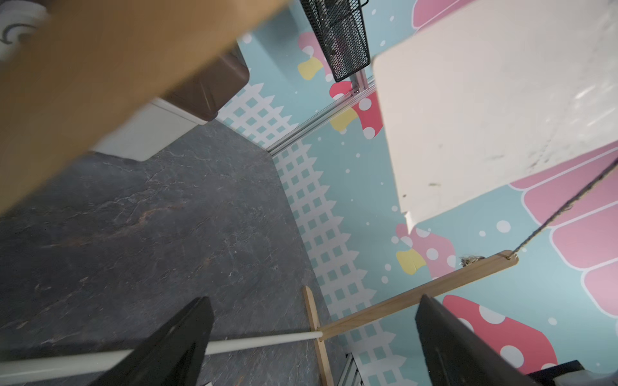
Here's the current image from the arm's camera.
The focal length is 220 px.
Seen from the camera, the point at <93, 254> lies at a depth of 0.234 meters.
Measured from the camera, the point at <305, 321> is 0.543 meters away.
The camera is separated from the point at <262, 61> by 0.570 meters.
